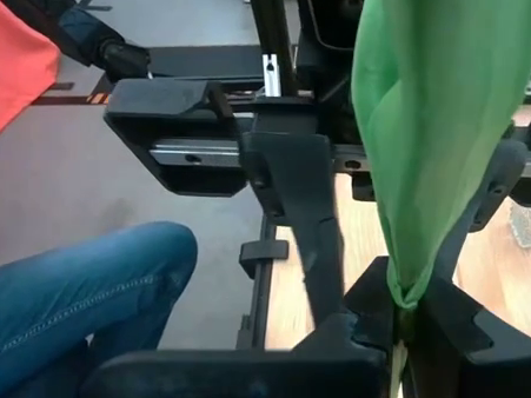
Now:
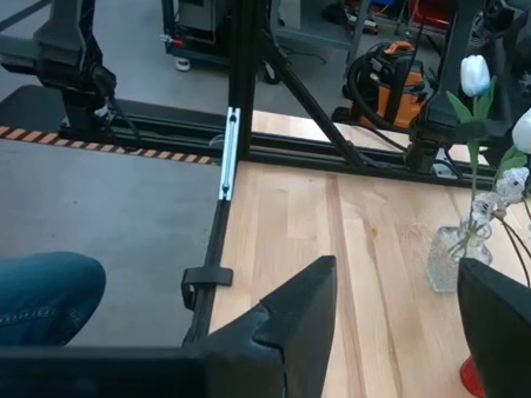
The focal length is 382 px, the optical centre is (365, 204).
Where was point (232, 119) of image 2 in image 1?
[269, 68]
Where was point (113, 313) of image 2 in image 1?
[225, 254]
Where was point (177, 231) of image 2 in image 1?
hidden
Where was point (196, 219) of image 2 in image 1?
hidden
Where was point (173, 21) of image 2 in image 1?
out of view
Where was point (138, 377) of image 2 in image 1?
on the gripper
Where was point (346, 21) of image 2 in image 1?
out of view
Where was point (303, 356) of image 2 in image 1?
on the gripper
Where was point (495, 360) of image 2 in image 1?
on the gripper
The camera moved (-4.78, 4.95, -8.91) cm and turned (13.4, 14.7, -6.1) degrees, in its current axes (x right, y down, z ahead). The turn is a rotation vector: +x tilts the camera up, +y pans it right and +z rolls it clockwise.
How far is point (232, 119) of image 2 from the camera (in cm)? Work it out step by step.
Same point in image 1: (269, 68)
Lens distortion: small
Without the rotation = (269, 68) rotated by (-13.4, -14.7, 6.1) degrees = (176, 140)
Shift in x = 176 - 232 = -56 px
Pixels from centre = 176 - 365 = -189 px
Depth = (focal length * move right - pixels from centre * move ahead) / shift = (382 * (-4.78) - (-189) * (-8.91)) / (-56) = (-1825.96 - 1683.99) / (-56) = -3509.95 / (-56) = 62.7 cm
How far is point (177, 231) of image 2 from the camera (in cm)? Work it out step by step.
Same point in image 1: hidden, so can't triangulate
Depth by eye: about 150.9 cm
